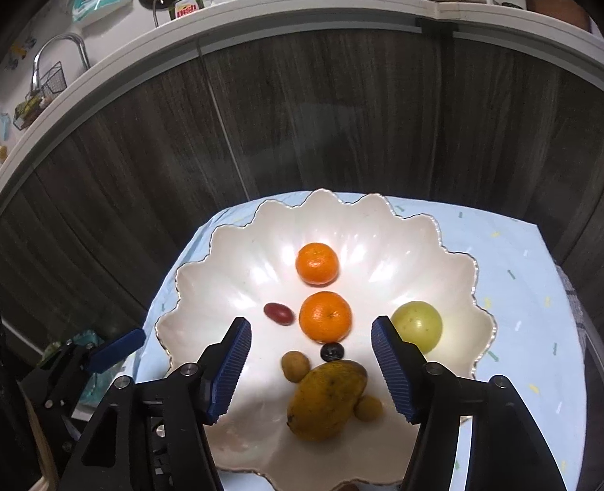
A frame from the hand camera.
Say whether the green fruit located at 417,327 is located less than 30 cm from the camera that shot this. Yes.
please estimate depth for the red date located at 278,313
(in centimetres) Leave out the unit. 23
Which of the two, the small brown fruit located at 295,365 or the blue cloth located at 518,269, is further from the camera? blue cloth
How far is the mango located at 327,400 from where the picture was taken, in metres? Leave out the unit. 0.15
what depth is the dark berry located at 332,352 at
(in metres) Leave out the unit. 0.19
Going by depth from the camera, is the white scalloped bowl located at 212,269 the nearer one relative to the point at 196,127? Yes.
